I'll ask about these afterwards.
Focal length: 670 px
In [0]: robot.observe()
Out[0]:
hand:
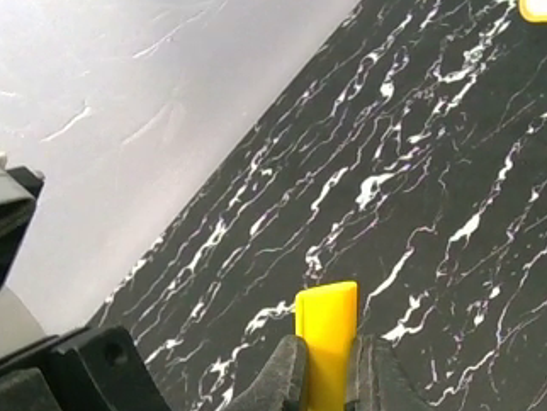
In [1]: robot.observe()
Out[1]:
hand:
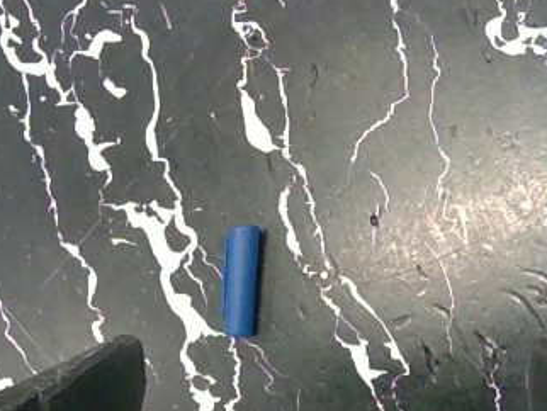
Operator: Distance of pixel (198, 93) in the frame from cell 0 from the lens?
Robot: 80.3cm
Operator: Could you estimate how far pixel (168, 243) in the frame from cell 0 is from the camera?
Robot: 75.4cm
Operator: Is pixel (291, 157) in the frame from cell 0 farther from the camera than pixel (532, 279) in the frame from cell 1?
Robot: yes
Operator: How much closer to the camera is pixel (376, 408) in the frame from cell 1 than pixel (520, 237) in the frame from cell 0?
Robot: 20.4cm
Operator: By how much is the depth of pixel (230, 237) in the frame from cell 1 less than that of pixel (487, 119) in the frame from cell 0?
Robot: 29.3cm
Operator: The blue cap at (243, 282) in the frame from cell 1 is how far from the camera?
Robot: 25.3cm
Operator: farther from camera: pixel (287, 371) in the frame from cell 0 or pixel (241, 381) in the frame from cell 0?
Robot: pixel (241, 381) in the frame from cell 0
